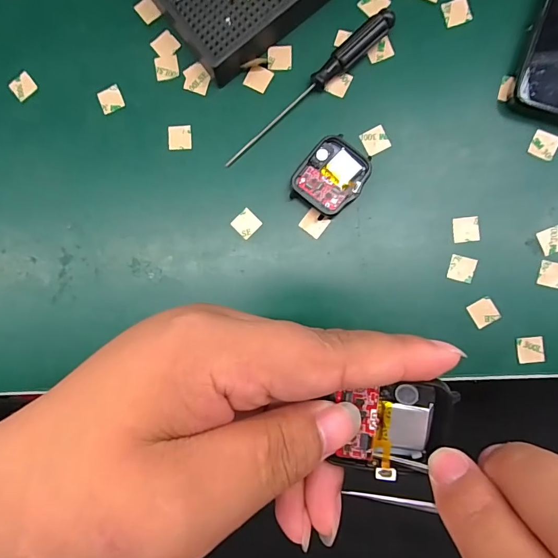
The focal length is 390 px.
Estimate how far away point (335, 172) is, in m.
0.235
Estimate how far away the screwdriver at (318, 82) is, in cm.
24.2
